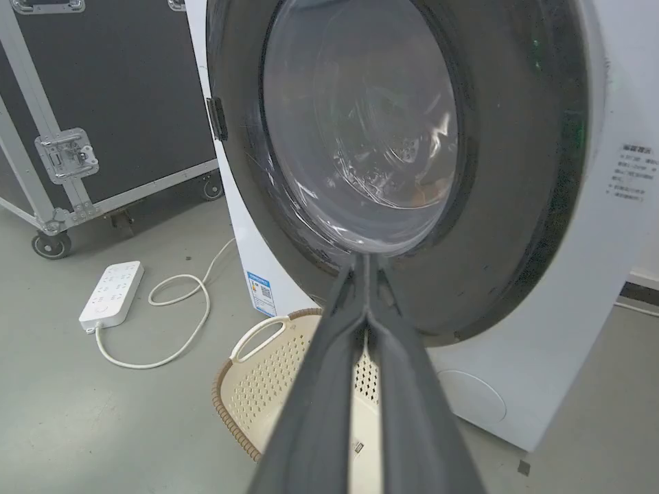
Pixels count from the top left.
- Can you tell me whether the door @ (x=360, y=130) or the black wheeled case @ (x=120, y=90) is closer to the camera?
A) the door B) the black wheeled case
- A
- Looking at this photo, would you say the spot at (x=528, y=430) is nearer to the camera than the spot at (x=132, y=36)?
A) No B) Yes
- B
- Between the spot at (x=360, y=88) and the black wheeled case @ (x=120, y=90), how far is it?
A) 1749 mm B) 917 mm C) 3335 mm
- B
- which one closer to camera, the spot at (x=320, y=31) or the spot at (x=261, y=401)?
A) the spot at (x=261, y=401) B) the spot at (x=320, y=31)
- B
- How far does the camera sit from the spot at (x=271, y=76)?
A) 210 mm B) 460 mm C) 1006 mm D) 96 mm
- B
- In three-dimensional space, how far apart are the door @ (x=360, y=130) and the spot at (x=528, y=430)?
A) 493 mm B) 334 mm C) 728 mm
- A
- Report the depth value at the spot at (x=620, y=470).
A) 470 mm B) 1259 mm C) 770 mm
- A
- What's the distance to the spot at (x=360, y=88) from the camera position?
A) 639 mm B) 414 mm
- B
